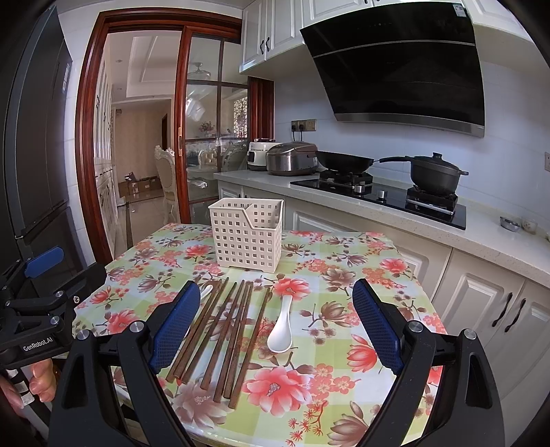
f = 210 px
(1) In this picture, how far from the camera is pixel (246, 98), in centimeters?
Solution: 165.1 cm
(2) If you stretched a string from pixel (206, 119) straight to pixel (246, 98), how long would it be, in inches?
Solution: 17.2 in
